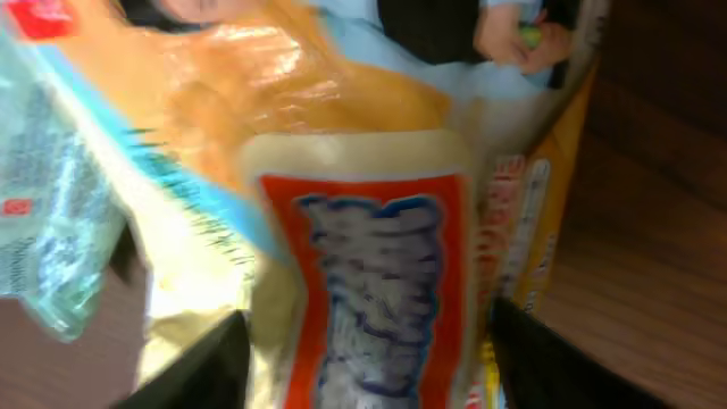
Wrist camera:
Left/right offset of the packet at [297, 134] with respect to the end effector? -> 1.1 centimeters left
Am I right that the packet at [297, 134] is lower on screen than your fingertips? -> no
